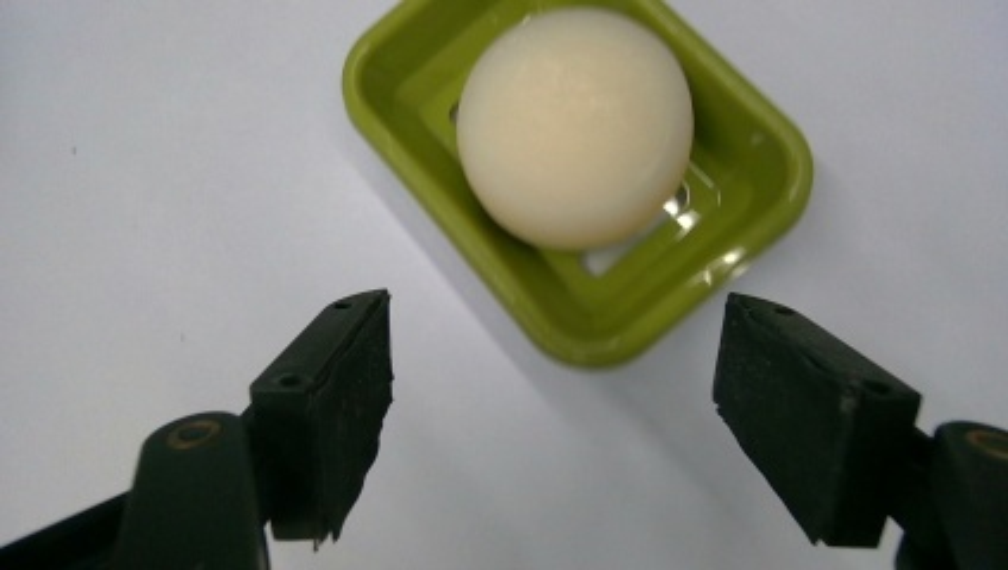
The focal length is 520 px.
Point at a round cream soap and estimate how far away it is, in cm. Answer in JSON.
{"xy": [574, 127], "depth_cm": 13.2}
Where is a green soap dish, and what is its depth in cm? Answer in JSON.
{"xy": [761, 179], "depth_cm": 14.8}
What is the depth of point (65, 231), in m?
0.212
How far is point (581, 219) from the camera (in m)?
0.133
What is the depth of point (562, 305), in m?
0.155
